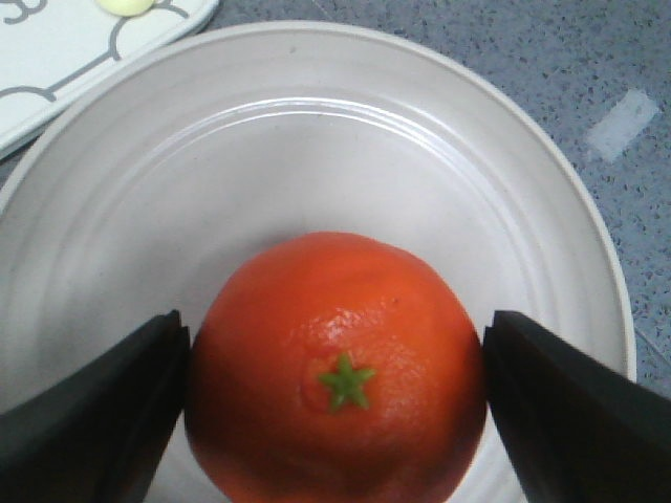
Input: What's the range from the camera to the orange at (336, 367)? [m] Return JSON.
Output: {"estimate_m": 0.091}
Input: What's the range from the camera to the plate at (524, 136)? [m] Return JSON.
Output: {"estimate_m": 0.181}
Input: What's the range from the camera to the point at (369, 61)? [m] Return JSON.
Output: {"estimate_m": 0.178}
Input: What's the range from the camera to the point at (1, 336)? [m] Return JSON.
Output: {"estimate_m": 0.139}
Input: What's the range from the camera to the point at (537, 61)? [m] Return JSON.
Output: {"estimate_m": 0.223}
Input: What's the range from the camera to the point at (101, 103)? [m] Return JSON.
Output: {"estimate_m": 0.153}
